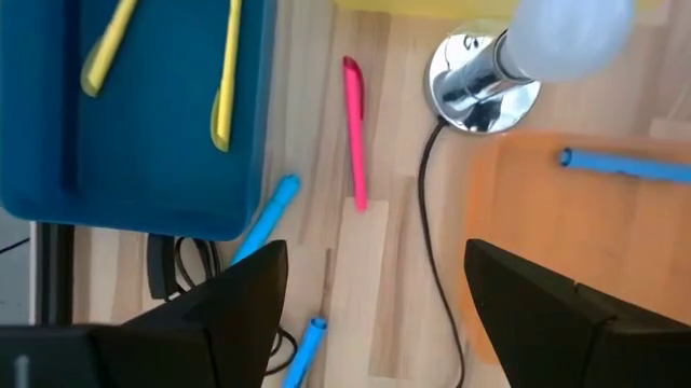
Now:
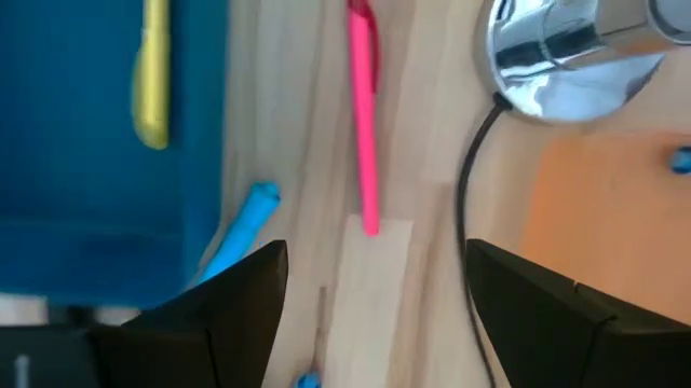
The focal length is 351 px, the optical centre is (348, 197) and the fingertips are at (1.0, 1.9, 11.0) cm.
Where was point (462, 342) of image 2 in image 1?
[428, 292]
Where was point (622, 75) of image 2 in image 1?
[519, 101]
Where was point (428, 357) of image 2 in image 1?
[404, 305]
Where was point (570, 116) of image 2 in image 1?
[487, 128]
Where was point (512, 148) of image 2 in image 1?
[452, 151]
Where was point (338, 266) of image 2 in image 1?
[339, 234]
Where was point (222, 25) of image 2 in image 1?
[267, 77]
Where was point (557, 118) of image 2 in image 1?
[479, 129]
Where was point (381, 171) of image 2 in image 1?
[367, 168]
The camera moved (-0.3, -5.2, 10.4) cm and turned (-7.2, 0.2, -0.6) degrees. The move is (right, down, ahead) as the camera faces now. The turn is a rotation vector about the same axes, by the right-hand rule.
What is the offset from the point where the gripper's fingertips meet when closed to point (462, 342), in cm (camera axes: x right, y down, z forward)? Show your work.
Match in image 1: (428, 292)
Lens distortion: small
Without the rotation = (428, 292) rotated by (7.2, -0.2, 0.6) degrees = (424, 247)
Parallax in y = 247 - 342 = -95 px
Pixels from centre = 247 - 197 = 50 px
Depth = (focal length · move down - pixels from centre · move ahead) / parallax = (351 · (-5.2) - 50 · 10.4) / (-95) = (-1825.2 - 520) / (-95) = -2345.2 / (-95) = 24.7 cm
Right of the camera = (x - centre x) · depth / focal length = (462 - 348) · 24.7 / 351 = 8.0 cm
Down from the camera = (y - centre y) · depth / focal length = (342 - 197) · 24.7 / 351 = 10.2 cm
From the fingertips = (right, down, depth) - fingertips = (8.0, 10.2, 24.7) - (1.0, 1.9, 11.0) = (7.0, 8.3, 13.7) cm
Between the fingers? no
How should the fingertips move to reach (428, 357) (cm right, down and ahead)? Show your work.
Match in image 1: (404, 305)
Lens distortion: small
Without the rotation = (404, 305) rotated by (7.2, -0.2, 0.6) degrees = (400, 259)
Parallax in y = 259 - 357 = -98 px
Pixels from centre = 259 - 197 = 62 px
Depth = (focal length · move down - pixels from centre · move ahead) / parallax = (351 · (-5.2) - 62 · 10.4) / (-98) = (-1825.2 - 644.8) / (-98) = -2470 / (-98) = 25.2 cm
Right of the camera ≈ 5.8 cm
Down from the camera ≈ 11.7 cm
From the fingertips = (right, down, depth) - fingertips = (5.8, 11.7, 25.2) - (1.0, 1.9, 11.0) = (4.8, 9.8, 14.2) cm
Between the fingers? no
